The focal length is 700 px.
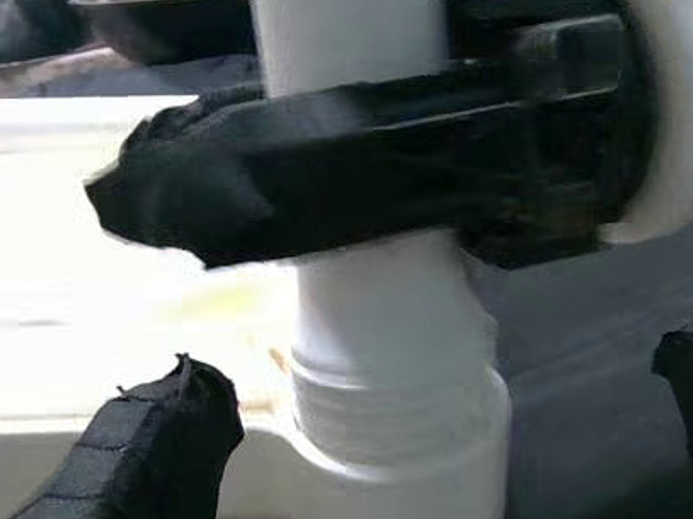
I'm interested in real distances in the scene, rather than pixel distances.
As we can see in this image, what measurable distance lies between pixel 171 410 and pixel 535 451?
6.04 inches

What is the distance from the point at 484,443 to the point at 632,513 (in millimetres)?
56

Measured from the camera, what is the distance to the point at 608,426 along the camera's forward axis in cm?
21.4

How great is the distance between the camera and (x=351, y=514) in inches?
6.46

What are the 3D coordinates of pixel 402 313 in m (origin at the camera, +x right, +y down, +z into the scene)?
(0.012, 0.011, 0.142)

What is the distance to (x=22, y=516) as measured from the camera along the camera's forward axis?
6.8cm

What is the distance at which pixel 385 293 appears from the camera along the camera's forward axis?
13.9 centimetres

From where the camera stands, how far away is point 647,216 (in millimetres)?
136

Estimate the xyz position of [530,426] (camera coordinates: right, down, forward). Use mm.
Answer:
(60, 54, 220)

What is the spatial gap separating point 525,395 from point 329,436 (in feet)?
0.328

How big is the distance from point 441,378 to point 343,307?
2.8 centimetres

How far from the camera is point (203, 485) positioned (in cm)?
8.9

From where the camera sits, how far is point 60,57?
1.141m

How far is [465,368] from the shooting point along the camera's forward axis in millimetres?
153

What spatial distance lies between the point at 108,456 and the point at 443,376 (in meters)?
0.090

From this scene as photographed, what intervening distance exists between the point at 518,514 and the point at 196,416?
0.128 m

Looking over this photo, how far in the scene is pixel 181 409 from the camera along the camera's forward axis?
0.085 m

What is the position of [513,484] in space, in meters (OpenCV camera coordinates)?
(0.049, 0.066, 0.197)
